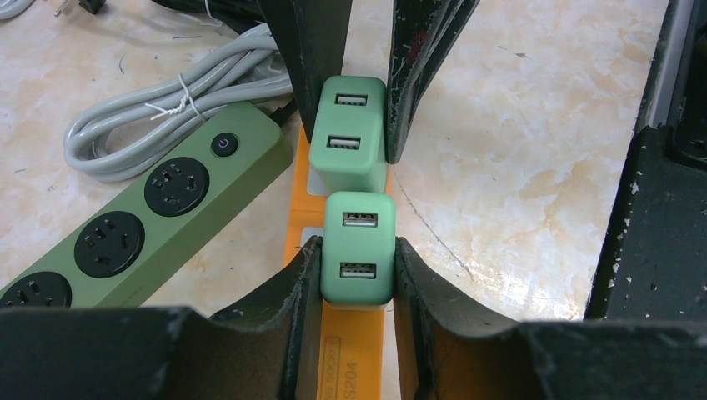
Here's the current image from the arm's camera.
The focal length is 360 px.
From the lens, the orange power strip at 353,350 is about 151 millimeters away.
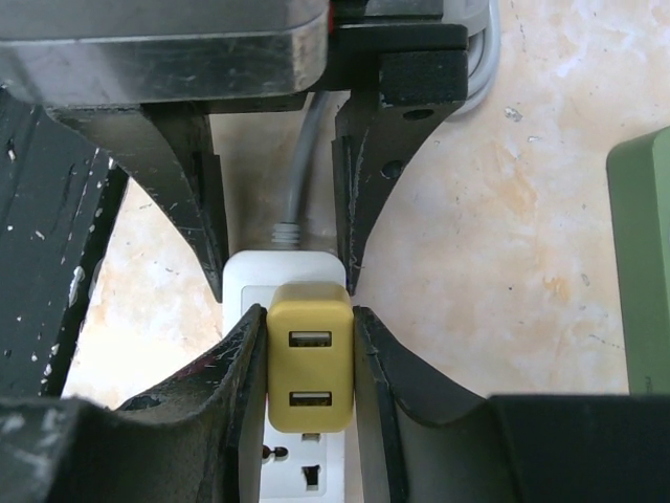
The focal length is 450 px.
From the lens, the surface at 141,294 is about 208 millimeters away.
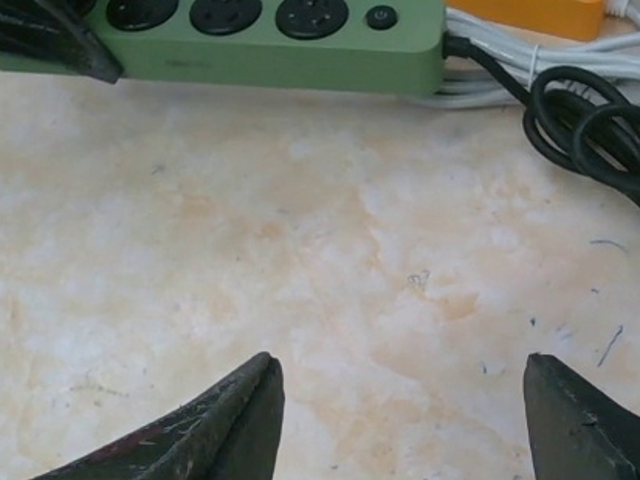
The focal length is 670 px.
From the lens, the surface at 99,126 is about 440 millimeters away.
